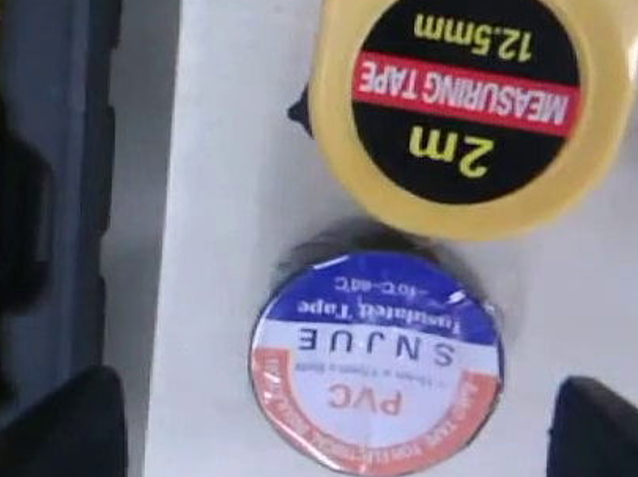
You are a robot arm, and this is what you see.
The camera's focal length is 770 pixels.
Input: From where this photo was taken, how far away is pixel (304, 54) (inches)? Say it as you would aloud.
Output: six inches
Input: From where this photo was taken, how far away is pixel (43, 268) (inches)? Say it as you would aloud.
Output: six inches
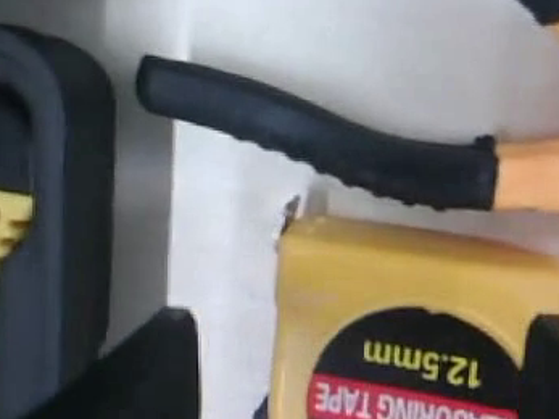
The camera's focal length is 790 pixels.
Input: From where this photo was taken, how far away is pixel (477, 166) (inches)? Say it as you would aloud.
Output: five inches
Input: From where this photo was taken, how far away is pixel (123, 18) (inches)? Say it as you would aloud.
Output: six inches
